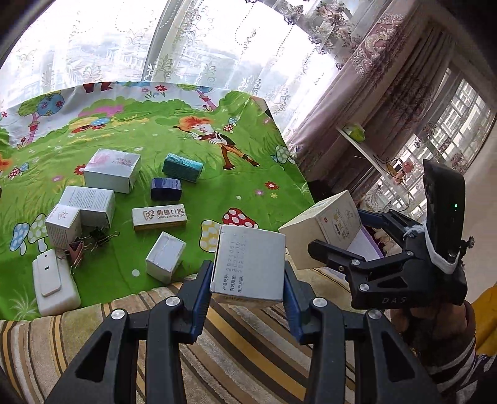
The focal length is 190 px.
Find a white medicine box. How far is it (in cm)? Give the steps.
Location: (248, 264)
Edges: (214, 261), (284, 273)
Size in pixels = sqrt((284 - 214)^2 + (273 - 261)^2) = 71 px
True size ≈ 3.8 cm
Depth = focal length * true size / size in pixels = 190 * 3.8 / 71 = 10.2 cm
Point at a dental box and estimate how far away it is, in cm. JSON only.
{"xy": [160, 217], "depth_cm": 24.9}
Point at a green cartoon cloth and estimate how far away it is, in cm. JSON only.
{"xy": [217, 173], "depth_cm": 38.3}
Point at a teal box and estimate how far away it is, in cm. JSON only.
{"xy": [182, 167], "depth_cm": 31.4}
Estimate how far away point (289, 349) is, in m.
0.13
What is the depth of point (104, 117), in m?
0.36
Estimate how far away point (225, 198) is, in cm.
34.7
